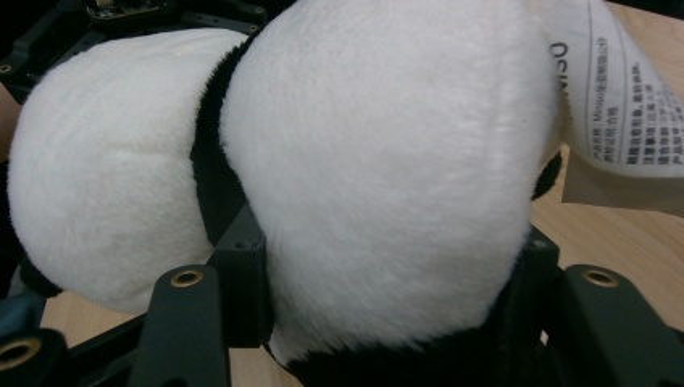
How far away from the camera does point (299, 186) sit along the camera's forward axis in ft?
0.24

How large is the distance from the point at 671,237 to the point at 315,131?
22.5 centimetres

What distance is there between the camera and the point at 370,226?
0.07m

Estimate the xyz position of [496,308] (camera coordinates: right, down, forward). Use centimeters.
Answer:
(3.3, 2.4, 7.3)

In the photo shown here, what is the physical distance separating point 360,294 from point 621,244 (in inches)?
7.76

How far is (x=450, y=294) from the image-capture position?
69mm

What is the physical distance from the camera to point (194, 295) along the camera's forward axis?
6.3 centimetres

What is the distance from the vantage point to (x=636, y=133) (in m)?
0.07

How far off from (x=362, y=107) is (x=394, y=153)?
1.0cm

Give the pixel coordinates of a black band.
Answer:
(212, 162)

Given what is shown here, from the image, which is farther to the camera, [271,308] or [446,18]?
[271,308]

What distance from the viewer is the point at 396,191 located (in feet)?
0.21

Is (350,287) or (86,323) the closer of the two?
(350,287)

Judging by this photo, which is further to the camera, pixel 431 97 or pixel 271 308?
pixel 271 308

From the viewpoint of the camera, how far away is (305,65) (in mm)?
70

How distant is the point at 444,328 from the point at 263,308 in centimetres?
4.0

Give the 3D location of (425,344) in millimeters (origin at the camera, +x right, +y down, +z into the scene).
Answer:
(18, 32, 74)

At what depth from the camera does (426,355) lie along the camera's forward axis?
0.245ft

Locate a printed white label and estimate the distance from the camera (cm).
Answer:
[617, 89], 6.5 cm
